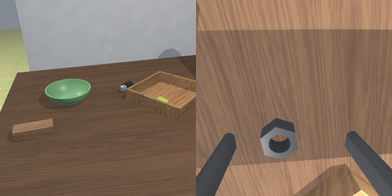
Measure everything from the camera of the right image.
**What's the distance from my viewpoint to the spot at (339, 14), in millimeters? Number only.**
110

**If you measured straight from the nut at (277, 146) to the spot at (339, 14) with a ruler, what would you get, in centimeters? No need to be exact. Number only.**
13

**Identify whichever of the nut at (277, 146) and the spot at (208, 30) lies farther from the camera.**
nut at (277, 146)

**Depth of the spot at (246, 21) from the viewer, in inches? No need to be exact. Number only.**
4

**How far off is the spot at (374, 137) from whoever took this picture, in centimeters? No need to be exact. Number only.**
16

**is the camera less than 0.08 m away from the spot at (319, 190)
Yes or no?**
No.

